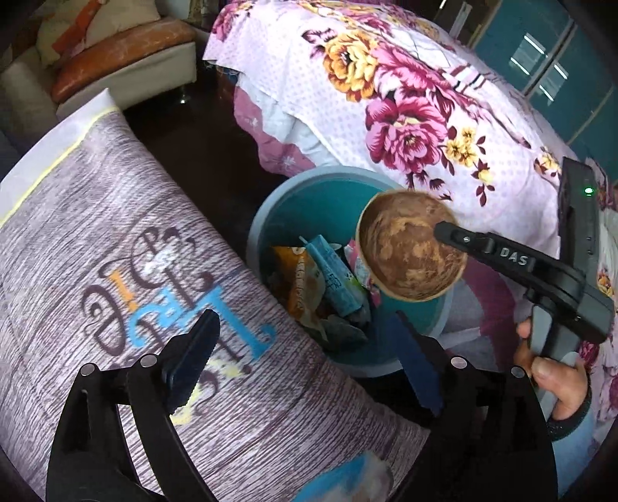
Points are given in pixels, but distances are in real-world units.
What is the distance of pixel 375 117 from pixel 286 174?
0.34 meters

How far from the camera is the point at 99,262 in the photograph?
0.13 m

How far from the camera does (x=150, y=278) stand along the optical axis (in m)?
0.14

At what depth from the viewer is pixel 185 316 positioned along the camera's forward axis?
131 millimetres

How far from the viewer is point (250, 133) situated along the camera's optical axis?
0.59 metres

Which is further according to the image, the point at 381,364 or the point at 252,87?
the point at 252,87

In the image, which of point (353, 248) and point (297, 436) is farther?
point (353, 248)

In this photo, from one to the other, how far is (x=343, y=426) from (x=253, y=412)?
0.197 ft

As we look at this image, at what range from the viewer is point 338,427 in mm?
122

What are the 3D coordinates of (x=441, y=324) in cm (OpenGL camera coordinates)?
(15.2, -8.0, -21.7)

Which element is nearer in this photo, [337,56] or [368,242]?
[368,242]

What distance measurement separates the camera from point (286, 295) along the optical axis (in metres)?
0.30

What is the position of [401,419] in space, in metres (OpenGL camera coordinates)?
(0.082, -0.138, -0.147)

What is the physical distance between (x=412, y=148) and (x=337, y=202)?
13.2 cm

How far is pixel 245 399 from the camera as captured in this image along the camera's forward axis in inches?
4.63

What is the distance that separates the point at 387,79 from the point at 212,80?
3.701ft

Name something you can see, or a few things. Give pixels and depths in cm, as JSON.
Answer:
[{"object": "lettered cloth", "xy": [116, 247], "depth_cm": 13.5}]

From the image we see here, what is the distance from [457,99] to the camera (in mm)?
217
